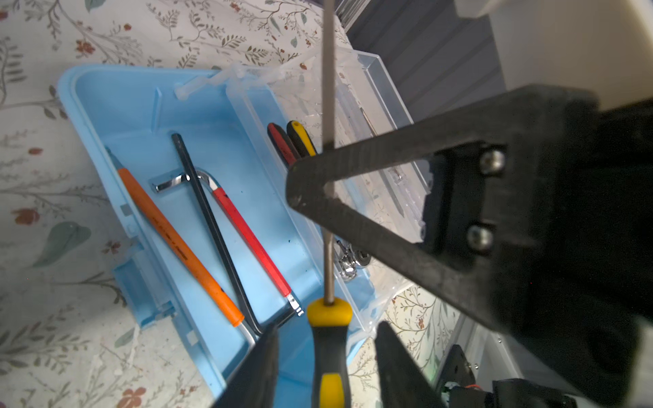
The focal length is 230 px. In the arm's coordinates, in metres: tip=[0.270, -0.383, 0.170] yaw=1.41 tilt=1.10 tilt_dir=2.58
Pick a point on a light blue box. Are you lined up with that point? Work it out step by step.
Light blue box: at (141, 116)
Going straight down, the gripper lands at: (317, 337)
Error right in the picture ≈ -0.105 m
Error up in the picture ≈ 0.157 m
Picture right, in the arm's axes = (cos(yaw), sin(yaw)) = (cos(1.41), sin(1.41)) = (0.160, 0.987)
Picture up, in the arm's axes = (-sin(yaw), cos(yaw)) = (-0.987, 0.160)
Move = error right × picture right + error up × picture up = -0.105 × (0.160, 0.987) + 0.157 × (-0.987, 0.160) = (-0.172, -0.079) m
Goal = tip + move = (0.270, -0.383) + (-0.172, -0.079) = (0.098, -0.462) m
Distance to move = √((-0.172)² + (-0.079)²) = 0.189 m
Lined up (within 0.02 m)? 0.189 ≥ 0.02, so no
